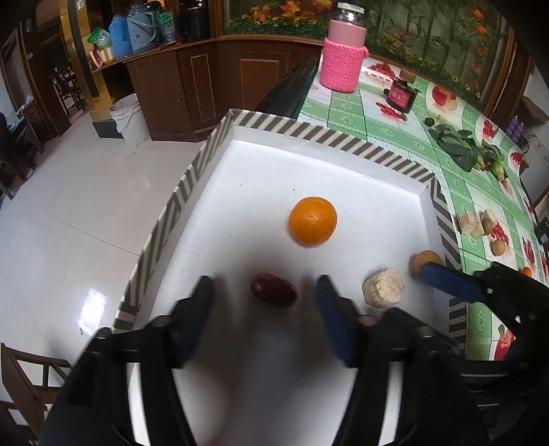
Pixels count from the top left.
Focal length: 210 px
Given the surface at x=101, y=162 and the surface at x=362, y=73, the farther one from the lens is the surface at x=101, y=162.
Out of the surface at x=90, y=271 and the surface at x=197, y=198, closest to the camera is the surface at x=197, y=198.
Of the pair the surface at x=312, y=54 and the surface at x=208, y=250, the one farther out is the surface at x=312, y=54.
The estimated depth of the surface at x=311, y=344 from the camera is 11.7 centimetres.
